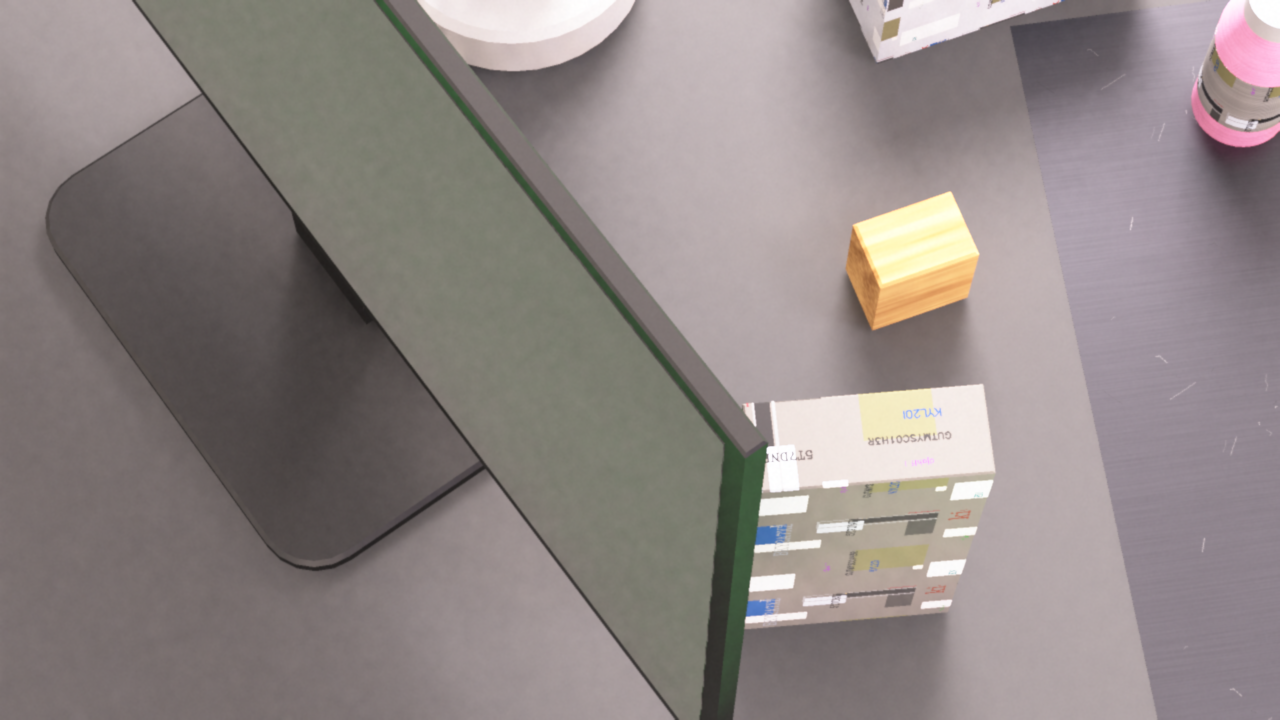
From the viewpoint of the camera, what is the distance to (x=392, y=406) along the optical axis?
4.257ft

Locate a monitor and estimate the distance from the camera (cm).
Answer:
(447, 298), 106.1 cm

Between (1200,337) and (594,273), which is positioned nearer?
(594,273)

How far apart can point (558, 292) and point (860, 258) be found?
0.408 metres

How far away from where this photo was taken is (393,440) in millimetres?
1292

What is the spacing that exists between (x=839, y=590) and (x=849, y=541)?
2.55 inches

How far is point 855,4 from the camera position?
137.1 centimetres

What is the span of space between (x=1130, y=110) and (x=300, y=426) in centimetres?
40.0

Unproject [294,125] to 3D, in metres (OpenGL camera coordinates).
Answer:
(-0.129, 0.087, -1.121)

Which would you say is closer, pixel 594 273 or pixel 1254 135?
pixel 594 273

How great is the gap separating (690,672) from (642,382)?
22.7cm

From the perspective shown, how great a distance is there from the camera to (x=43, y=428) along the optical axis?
1.304 meters

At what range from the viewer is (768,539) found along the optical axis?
3.802ft

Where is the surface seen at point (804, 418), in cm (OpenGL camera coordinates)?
(6.1, -2.2, -111.6)

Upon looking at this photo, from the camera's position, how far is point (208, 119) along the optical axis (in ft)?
4.421

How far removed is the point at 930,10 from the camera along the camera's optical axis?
1338 mm

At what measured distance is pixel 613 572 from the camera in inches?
43.11

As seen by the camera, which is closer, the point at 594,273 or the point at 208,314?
the point at 594,273
